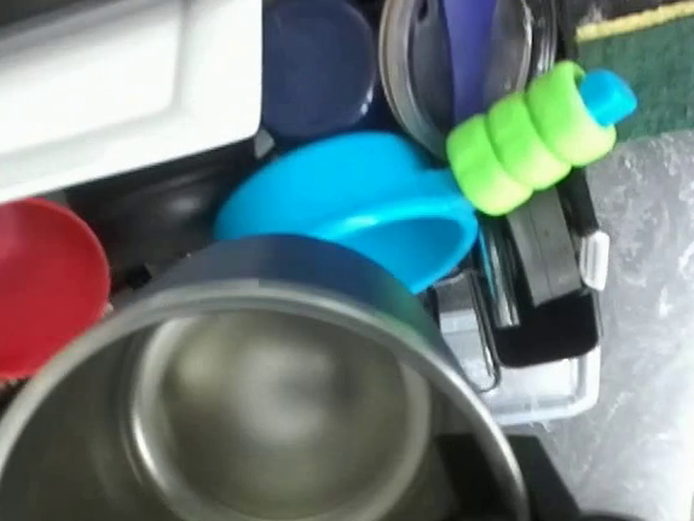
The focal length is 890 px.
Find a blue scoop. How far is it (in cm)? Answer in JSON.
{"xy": [342, 191], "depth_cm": 33.8}
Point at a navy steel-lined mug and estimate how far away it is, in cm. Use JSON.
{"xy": [276, 421], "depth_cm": 22.5}
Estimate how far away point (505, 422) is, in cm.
81.5
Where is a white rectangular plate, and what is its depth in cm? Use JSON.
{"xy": [45, 88], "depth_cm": 34.0}
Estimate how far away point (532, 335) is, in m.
0.49
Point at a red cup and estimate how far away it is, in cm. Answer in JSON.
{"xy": [9, 288], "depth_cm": 38.0}
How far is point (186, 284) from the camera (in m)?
0.14
